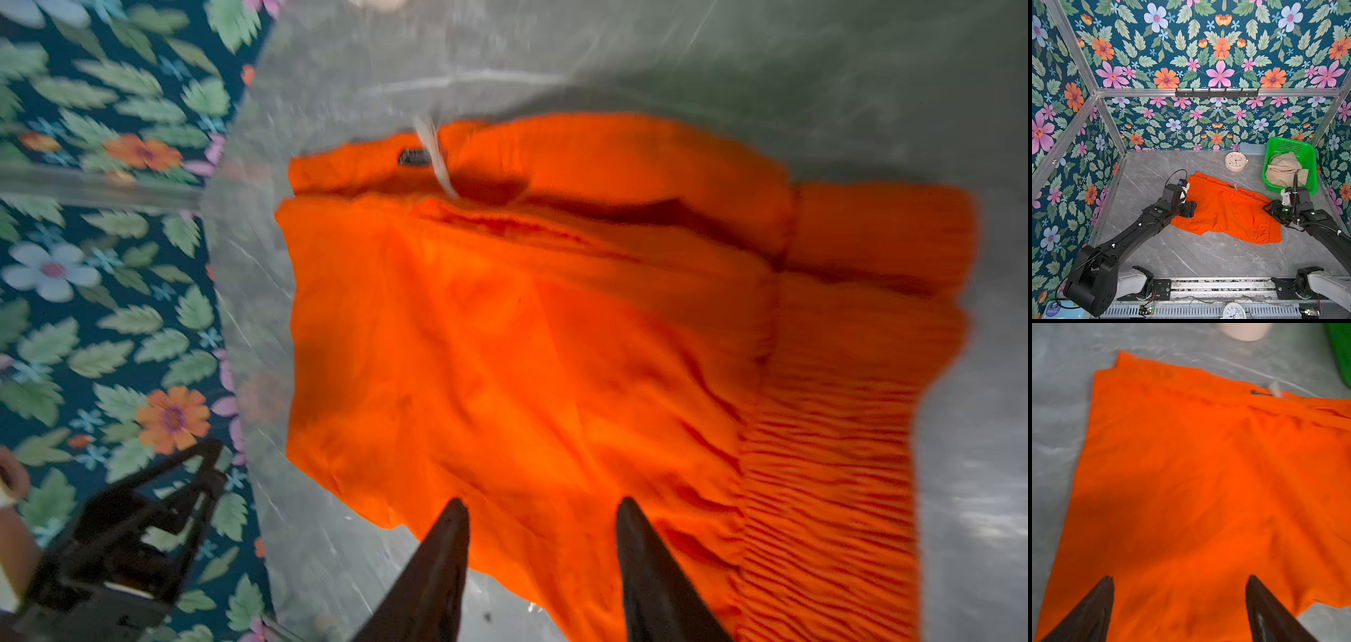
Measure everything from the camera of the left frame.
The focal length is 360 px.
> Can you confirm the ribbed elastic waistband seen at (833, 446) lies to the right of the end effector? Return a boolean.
true
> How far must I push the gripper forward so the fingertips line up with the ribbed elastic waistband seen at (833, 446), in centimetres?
~2.4 cm
